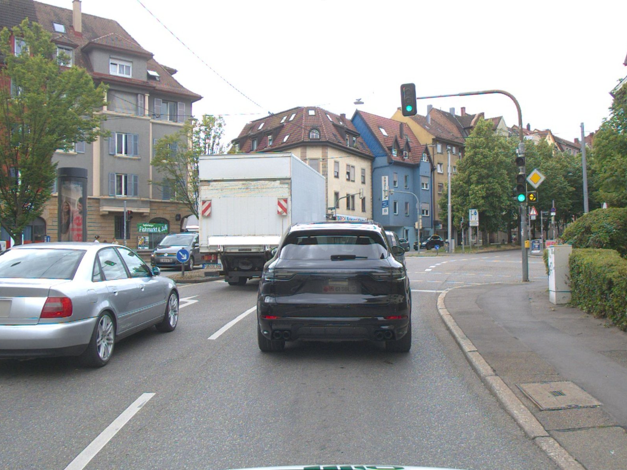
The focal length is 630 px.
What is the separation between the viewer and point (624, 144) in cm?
1592

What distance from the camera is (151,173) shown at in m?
54.5

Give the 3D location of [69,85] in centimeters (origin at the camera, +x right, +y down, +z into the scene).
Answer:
(-1102, -640, 2863)

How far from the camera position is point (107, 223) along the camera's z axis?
52.1 metres

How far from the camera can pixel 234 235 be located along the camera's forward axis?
16.7m

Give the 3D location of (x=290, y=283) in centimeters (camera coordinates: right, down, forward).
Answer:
(-26, 54, 739)

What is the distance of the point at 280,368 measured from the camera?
7299mm

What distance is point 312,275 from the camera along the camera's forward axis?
7.49 m

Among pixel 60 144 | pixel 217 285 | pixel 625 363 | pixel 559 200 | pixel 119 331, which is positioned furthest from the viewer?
pixel 559 200

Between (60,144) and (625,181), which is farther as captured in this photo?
(60,144)

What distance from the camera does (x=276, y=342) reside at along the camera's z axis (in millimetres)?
7537

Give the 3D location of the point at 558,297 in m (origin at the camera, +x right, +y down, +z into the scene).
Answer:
(4.52, 1.10, 11.64)

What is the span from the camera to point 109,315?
746 cm

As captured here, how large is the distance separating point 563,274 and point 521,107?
8482 millimetres

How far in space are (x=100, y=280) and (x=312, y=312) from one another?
2.52 metres

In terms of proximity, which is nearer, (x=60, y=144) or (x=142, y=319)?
(x=142, y=319)

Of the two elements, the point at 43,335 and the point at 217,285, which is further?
the point at 217,285

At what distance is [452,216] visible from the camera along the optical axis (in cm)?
6595

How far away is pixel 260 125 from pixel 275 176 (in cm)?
6337

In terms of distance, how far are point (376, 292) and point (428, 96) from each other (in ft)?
49.6

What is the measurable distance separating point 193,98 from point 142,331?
50624 millimetres

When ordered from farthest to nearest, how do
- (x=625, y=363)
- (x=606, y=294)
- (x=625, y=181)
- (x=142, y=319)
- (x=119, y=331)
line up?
(x=625, y=181), (x=606, y=294), (x=142, y=319), (x=119, y=331), (x=625, y=363)

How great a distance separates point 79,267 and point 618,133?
13881mm
